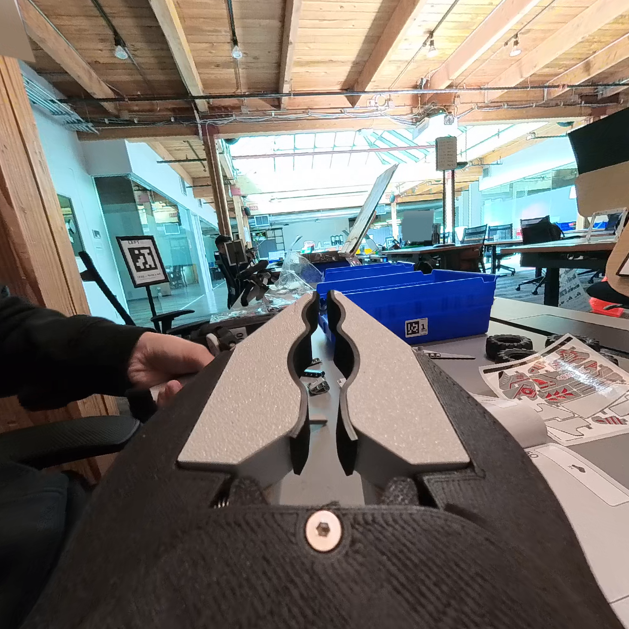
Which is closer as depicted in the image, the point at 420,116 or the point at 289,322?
the point at 289,322

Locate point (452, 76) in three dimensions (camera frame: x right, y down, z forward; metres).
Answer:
(1.950, -3.317, 4.263)

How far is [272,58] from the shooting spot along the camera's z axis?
3944mm

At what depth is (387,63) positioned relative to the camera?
13.480ft

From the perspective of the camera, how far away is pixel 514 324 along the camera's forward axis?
1.837 ft

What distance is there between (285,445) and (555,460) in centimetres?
23.8

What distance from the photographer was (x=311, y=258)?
5.439ft

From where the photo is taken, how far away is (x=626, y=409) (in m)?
0.26

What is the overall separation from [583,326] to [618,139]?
61.27 inches

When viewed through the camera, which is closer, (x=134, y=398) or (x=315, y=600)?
(x=315, y=600)

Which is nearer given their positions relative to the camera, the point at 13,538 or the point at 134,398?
the point at 13,538

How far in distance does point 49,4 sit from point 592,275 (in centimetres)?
706.0

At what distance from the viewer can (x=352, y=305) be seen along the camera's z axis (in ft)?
0.39

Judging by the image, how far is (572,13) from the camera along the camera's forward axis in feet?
11.95

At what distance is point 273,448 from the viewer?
0.07 metres

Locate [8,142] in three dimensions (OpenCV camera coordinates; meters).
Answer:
(-0.625, -0.350, 0.647)

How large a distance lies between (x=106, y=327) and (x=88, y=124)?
17.290 ft

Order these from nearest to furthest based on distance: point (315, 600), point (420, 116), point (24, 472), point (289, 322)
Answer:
point (315, 600) → point (289, 322) → point (24, 472) → point (420, 116)

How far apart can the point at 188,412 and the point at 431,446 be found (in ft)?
0.19

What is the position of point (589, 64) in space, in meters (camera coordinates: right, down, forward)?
(4.223, -3.814, 4.595)

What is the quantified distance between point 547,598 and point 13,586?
30.3 cm

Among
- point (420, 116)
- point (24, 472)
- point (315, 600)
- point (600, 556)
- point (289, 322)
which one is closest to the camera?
point (315, 600)

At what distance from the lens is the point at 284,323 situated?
0.353 ft
